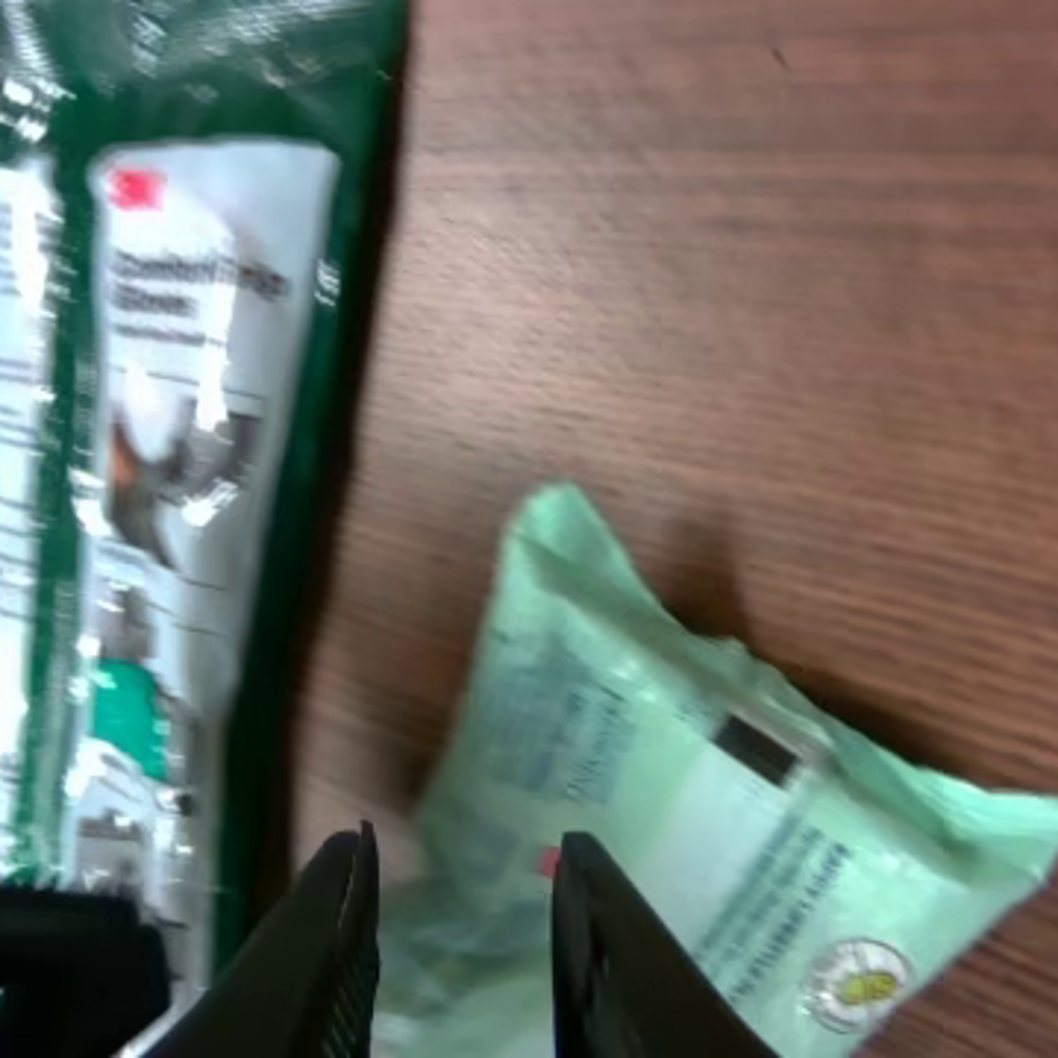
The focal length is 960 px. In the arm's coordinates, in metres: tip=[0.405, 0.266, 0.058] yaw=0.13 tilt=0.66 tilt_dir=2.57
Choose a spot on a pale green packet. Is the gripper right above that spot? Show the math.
Pale green packet: pixel (830, 865)
Spot straight below the gripper: (618, 777)
Gap right in the image ~ 0.027 m
Gap up in the image ~ -0.008 m
Image right, in the arm's axes = (cos(yaw), sin(yaw)) = (cos(0.13), sin(0.13)) = (0.992, 0.130)
Image up, in the arm's axes = (-sin(yaw), cos(yaw)) = (-0.130, 0.992)
Move = gap right * image right + gap up * image up = 0.027 * (0.992, 0.130) + (-0.008) * (-0.130, 0.992) = (0.028, -0.004) m
Goal = tip + move = (0.405, 0.266) + (0.028, -0.004) = (0.433, 0.262) m
Distance to move = sqrt(0.028**2 + (-0.004)**2) = 0.028 m
Lined up (within 0.02 m)? 0.028 >= 0.02, so no
